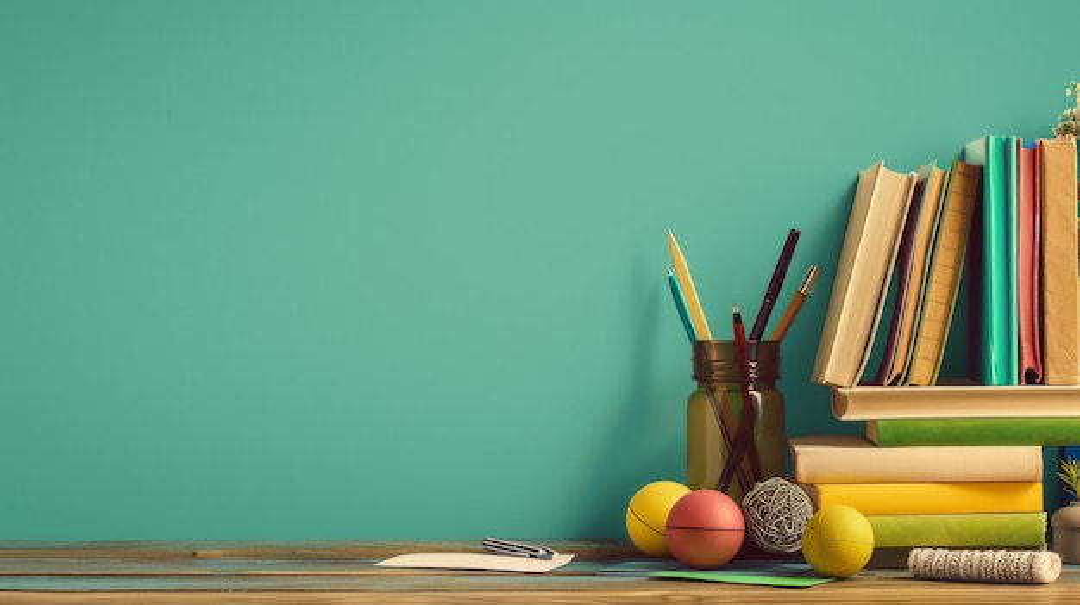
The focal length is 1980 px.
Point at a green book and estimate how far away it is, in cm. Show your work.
Pixel: (960, 530)
Endpoints: (873, 531), (1044, 530)
Apparent span = √((1044 - 873)² + (531 - 530)²) = 171 px
Physical span ≈ 14.1 cm
Distance from the camera = focal length × physical span / apparent span = 1980 × 14.1 / 171 = 163.3 cm
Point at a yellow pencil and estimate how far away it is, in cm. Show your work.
Pixel: (689, 290)
Endpoints: (668, 231), (706, 338)
Apparent span = √((706 - 668)² + (338 - 231)²) = 114 px
Physical span ≈ 10.2 cm
Distance from the camera = focal length × physical span / apparent span = 1980 × 10.2 / 114 = 177.2 cm
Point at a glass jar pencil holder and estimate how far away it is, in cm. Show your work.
Pixel: (728, 417)
Endpoints: (732, 497), (734, 342)
Apparent span = √((734 - 732)² + (497 - 342)²) = 155 px
Physical span ≈ 13.6 cm
Distance from the camera = focal length × physical span / apparent span = 1980 × 13.6 / 155 = 173.7 cm
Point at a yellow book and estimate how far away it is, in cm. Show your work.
Pixel: (930, 497)
Endpoints: (803, 488), (1041, 497)
Apparent span = √((1041 - 803)² + (497 - 488)²) = 238 px
Physical span ≈ 19.7 cm
Distance from the camera = focal length × physical span / apparent span = 1980 × 19.7 / 238 = 163.9 cm
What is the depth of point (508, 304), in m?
1.82
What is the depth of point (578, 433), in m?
1.81
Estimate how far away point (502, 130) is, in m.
1.82
